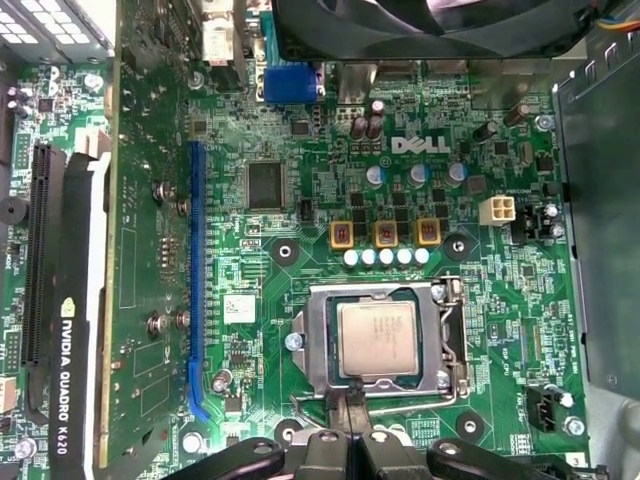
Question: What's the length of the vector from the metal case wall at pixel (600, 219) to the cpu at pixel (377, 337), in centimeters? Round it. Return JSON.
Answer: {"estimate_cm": 11}

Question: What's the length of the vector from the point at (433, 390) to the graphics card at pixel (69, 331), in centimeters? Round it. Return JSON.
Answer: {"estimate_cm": 13}

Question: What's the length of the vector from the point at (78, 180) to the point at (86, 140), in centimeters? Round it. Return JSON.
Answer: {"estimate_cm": 7}

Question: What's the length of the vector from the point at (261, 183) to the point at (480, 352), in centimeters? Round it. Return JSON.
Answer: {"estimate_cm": 12}

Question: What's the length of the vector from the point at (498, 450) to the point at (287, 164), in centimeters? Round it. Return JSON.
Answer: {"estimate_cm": 15}

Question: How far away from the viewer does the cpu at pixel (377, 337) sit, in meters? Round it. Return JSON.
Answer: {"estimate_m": 0.16}

